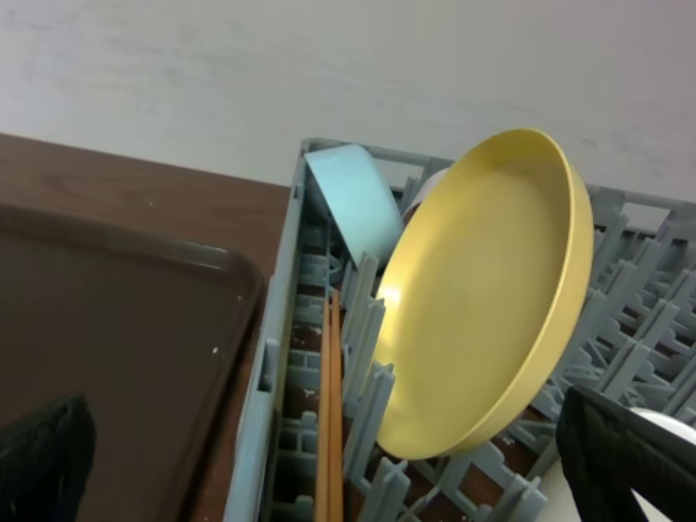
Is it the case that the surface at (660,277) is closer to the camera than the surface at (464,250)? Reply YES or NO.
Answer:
NO
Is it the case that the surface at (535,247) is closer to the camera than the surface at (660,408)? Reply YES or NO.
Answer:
YES
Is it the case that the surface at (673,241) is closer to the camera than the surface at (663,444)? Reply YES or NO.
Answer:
NO
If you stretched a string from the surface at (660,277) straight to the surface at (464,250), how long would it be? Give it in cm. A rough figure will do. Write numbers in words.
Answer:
Thirty-seven centimetres
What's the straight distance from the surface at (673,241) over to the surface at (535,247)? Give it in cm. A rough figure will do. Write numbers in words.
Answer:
Forty-two centimetres
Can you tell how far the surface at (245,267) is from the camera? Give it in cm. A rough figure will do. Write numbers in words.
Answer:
Forty-two centimetres
